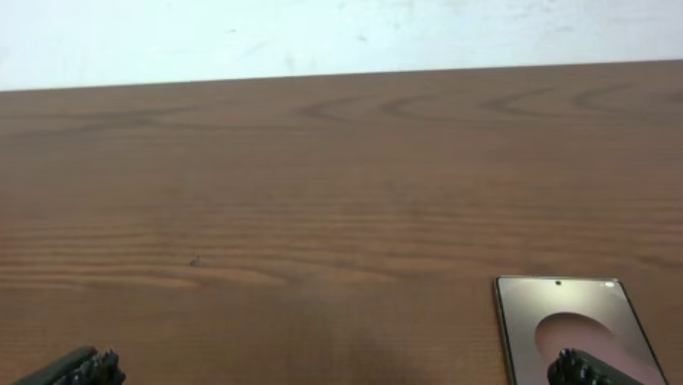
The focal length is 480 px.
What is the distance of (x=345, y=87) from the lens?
56.2cm

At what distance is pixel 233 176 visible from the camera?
1.383 ft

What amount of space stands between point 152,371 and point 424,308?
164 mm

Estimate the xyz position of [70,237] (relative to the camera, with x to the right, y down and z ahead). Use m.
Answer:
(-0.209, 0.035, 0.360)

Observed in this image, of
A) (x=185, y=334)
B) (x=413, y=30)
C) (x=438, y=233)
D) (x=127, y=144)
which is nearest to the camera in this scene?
(x=185, y=334)

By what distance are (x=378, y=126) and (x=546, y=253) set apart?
21.7 centimetres

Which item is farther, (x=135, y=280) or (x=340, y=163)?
(x=340, y=163)

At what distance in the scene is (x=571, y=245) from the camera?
0.334m

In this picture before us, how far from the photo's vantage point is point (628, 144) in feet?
1.440

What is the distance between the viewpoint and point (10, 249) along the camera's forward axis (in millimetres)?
352

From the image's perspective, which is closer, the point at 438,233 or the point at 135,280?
the point at 135,280

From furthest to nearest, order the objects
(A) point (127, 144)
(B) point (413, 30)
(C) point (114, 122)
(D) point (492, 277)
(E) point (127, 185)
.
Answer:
(B) point (413, 30), (C) point (114, 122), (A) point (127, 144), (E) point (127, 185), (D) point (492, 277)

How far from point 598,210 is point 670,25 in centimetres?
35.0

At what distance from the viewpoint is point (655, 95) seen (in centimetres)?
51.6

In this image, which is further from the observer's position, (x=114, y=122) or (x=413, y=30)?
(x=413, y=30)

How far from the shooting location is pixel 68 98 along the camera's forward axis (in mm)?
574

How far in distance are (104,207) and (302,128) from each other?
0.200 meters

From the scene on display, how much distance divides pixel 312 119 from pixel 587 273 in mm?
299

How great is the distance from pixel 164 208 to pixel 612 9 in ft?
1.761

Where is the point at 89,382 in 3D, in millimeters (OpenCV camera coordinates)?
(-48, 36, 88)

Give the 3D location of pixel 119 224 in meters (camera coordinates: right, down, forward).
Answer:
(-0.176, 0.025, 0.372)

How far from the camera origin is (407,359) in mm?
264

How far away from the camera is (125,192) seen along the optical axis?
40.7 cm
